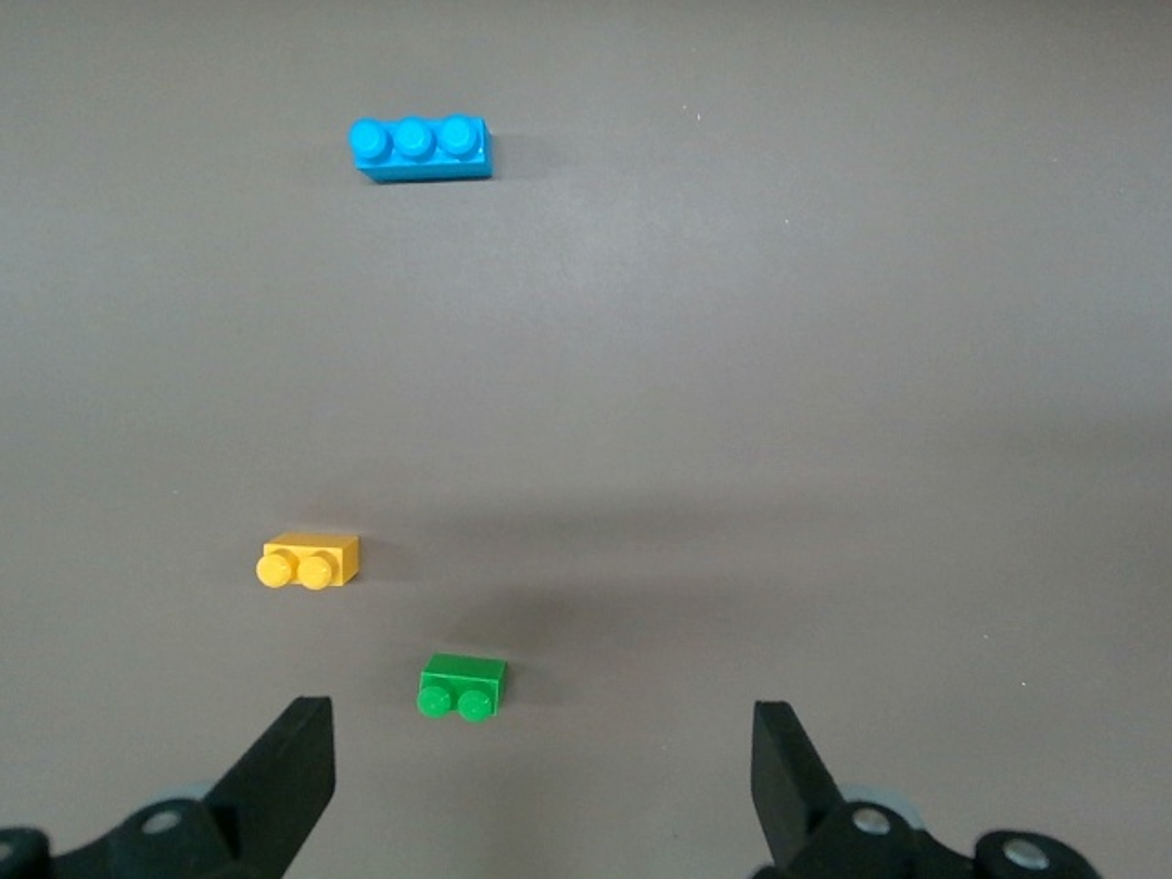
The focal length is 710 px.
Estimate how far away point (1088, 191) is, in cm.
54.1
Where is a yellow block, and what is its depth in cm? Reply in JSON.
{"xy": [312, 559], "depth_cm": 54.2}
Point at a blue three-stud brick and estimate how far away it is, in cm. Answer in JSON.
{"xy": [422, 147], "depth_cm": 49.7}
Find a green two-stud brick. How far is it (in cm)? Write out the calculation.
Position in the image: (462, 687)
Edge pixels: (420, 682), (502, 692)
Apparent size = sqrt((502 - 420)^2 + (692 - 682)^2) = 83 px
Real size: about 6.5 cm
Depth = focal length * real size / apparent size = 710 * 6.5 / 83 = 55.6 cm
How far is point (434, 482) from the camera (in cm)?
57.9
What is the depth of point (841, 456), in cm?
57.1
